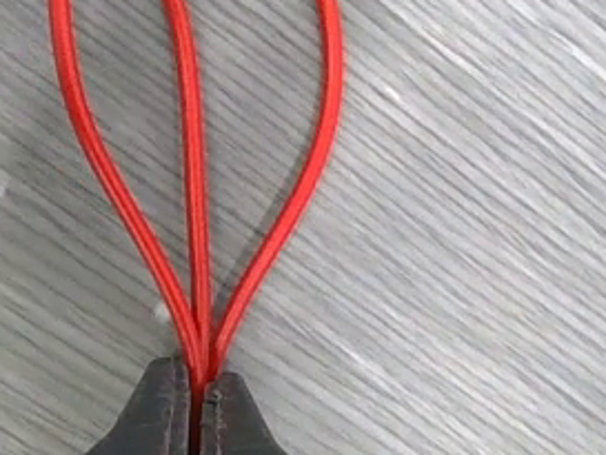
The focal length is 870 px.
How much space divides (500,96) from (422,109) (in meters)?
0.014

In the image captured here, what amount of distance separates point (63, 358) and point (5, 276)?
1.7 centimetres

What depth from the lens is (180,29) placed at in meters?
0.139

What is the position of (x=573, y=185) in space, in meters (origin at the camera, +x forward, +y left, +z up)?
(0.158, -0.047, 0.007)

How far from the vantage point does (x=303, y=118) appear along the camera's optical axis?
0.147 meters

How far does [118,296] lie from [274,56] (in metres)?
0.047

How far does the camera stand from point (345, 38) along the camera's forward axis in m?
0.147

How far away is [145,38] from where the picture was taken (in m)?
0.140

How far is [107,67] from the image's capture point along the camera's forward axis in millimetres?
140

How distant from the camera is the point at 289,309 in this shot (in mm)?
151

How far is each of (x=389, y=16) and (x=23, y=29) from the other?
0.060 meters

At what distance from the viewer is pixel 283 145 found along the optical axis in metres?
0.147

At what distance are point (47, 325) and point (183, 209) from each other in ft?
0.099

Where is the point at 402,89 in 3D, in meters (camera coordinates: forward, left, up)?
(0.150, -0.016, 0.023)

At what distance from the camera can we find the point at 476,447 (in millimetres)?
160

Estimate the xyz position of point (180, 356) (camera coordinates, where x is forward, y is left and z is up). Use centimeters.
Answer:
(14.8, 2.1, -2.2)

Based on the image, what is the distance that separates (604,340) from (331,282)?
52 mm

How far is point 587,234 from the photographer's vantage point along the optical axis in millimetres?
159
